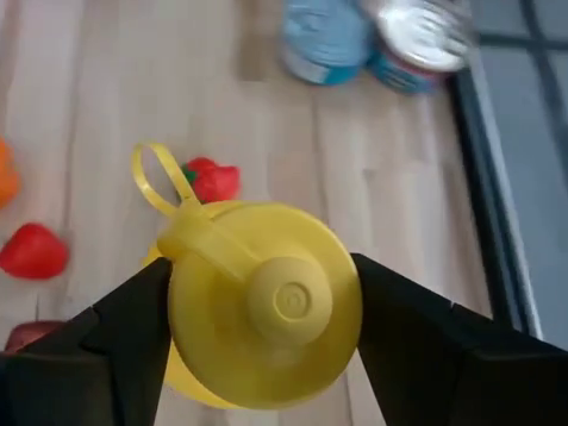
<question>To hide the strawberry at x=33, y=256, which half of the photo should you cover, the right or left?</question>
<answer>Left.</answer>
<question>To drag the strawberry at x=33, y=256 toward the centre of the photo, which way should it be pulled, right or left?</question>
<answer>Right.</answer>
